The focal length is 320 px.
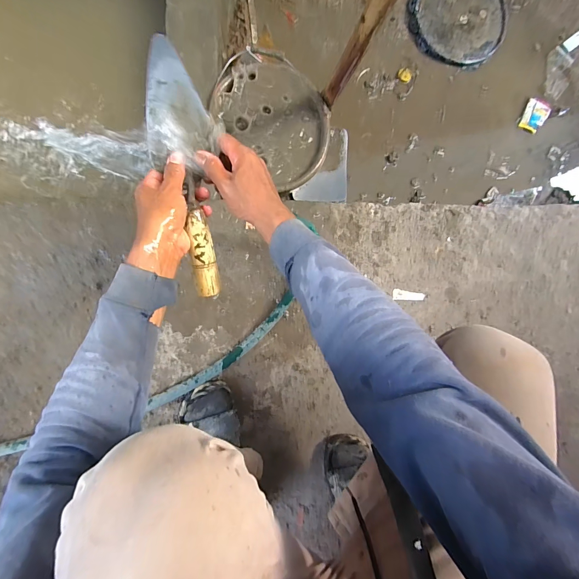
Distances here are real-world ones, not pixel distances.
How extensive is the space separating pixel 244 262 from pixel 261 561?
511mm

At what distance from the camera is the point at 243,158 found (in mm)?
408

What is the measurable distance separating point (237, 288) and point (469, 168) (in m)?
0.854

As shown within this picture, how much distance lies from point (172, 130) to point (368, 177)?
687 mm

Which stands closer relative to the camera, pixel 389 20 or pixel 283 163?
pixel 283 163

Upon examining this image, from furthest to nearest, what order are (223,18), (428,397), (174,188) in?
(223,18), (174,188), (428,397)

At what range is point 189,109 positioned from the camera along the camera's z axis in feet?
1.362

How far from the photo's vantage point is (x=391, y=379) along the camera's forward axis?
0.991 ft

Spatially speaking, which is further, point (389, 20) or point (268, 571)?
point (389, 20)

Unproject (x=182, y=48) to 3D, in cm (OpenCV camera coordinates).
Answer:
(-23.6, -52.9, 70.3)

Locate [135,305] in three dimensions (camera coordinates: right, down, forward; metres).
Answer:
(-0.174, 0.018, 0.361)

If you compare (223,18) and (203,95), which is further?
(223,18)

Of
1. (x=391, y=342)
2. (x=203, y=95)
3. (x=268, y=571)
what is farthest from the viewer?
(x=203, y=95)

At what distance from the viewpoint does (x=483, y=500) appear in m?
0.205

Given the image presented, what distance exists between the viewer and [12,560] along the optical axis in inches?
8.85

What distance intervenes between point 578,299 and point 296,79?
2.729ft

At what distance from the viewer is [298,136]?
2.365 ft

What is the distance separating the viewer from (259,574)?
203 mm

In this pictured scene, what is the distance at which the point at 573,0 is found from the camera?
3.658 feet

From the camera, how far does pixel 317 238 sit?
38.7cm

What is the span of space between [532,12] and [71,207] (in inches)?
61.27

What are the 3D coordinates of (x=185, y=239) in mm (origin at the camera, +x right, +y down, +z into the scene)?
(-134, -64, 412)

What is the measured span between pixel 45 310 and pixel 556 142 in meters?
1.528
